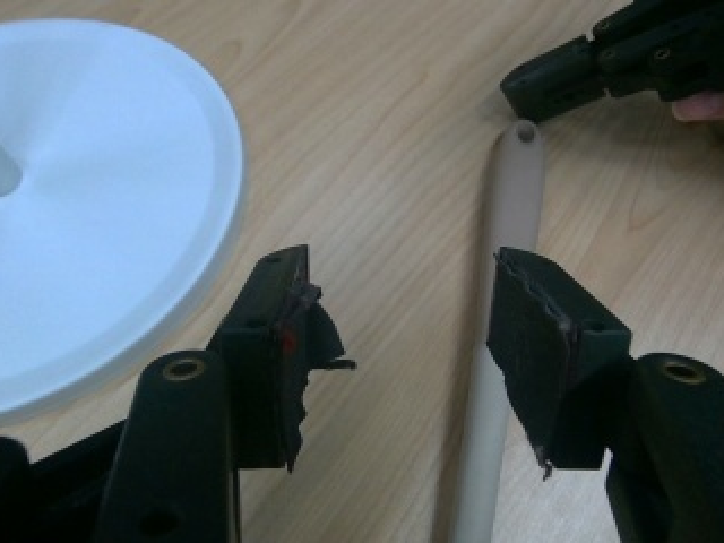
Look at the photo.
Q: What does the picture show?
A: Black gripper jaws are open over a wood-grain table with a long beige handle-like object and a round white lid-like object, while part of another black device is at the top right.
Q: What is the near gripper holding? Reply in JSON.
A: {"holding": null}
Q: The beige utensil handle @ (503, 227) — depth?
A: 20.2 centimetres
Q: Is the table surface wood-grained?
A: Yes, it's light wood-grain.
